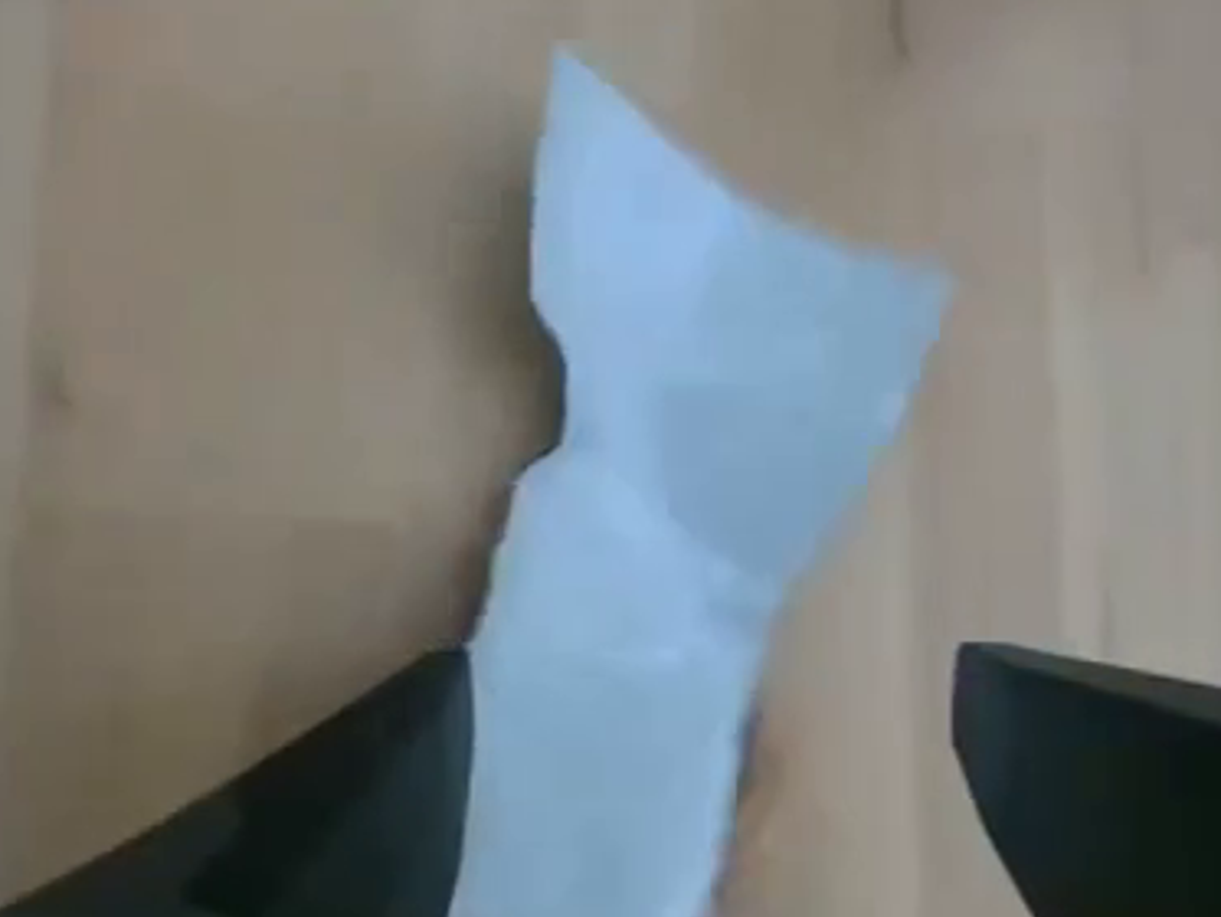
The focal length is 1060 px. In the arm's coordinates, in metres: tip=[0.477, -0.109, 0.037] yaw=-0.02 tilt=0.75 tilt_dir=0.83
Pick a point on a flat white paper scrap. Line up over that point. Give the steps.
Flat white paper scrap: pixel (672, 646)
Spot straight below the gripper: (551, 686)
Gap right in the picture ≈ 0.019 m
Gap up in the picture ≈ 0.006 m
Picture right, in the arm's axes = (cos(yaw), sin(yaw)) = (cos(-0.02), sin(-0.02)) = (1.000, -0.020)
Picture up, in the arm's axes = (-sin(yaw), cos(yaw)) = (0.020, 1.000)
Move = gap right × picture right + gap up × picture up = 0.019 × (1.000, -0.020) + 0.006 × (0.020, 1.000) = (0.019, 0.006) m
Target = tip + move = (0.477, -0.109) + (0.019, 0.006) = (0.496, -0.103) m
Length of the move = √(0.019² + 0.006²) = 0.01992 m
Lined up already (within 0.02 m)? 0.01992 < 0.02, so yes
